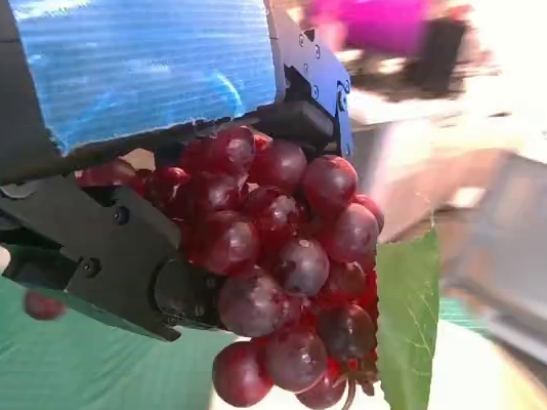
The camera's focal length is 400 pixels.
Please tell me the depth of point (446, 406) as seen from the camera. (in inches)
Its depth is about 12.9 inches.

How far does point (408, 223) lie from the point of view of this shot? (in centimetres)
220.7 centimetres.

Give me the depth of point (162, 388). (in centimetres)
It's about 31.9 centimetres away.

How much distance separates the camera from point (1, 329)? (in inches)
The camera is 13.8 inches from point (1, 329).

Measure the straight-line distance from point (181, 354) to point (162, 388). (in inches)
It comes to 1.5 inches.

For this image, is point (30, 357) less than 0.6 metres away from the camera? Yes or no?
yes

